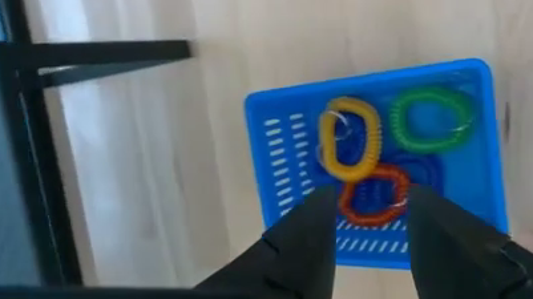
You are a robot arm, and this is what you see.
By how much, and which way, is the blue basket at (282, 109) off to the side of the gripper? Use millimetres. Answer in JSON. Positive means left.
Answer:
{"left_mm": 43}
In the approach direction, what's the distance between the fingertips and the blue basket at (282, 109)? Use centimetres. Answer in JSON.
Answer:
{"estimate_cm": 18.6}
